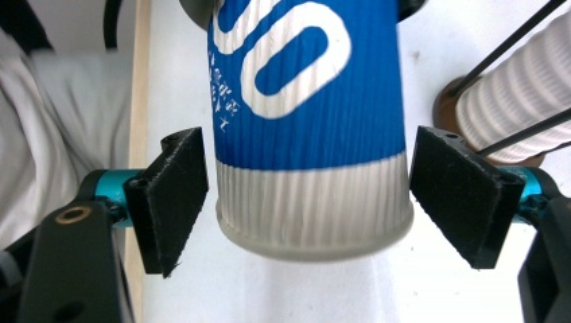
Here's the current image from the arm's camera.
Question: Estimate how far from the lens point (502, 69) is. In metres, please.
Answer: Roughly 0.222 m.

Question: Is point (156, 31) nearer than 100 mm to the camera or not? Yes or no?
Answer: No

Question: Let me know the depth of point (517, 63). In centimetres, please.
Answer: Its depth is about 20.8 cm.

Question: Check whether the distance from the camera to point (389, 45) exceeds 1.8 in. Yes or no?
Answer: Yes

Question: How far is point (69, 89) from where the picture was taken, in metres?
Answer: About 0.329 m.

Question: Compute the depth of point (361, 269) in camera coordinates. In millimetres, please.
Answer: Depth: 217 mm.

